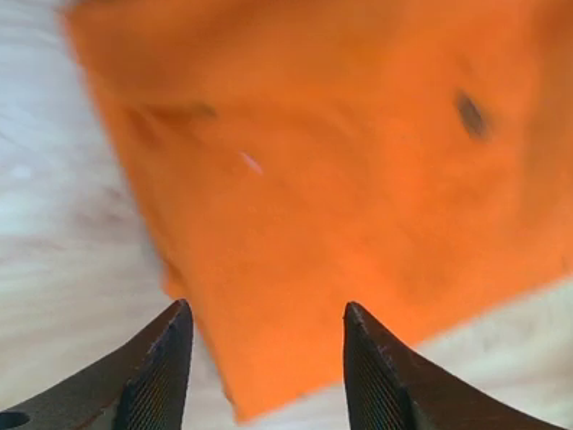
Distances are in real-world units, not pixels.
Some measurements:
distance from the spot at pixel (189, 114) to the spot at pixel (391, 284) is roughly 125 millimeters
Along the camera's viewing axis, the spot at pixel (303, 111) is 229 millimeters out.
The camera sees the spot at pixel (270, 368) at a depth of 256 millimeters.
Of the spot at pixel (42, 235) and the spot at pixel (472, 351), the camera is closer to the spot at pixel (42, 235).
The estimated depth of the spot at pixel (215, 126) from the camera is 216 millimeters.
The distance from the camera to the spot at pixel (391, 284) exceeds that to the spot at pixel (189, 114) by 57 millimeters.
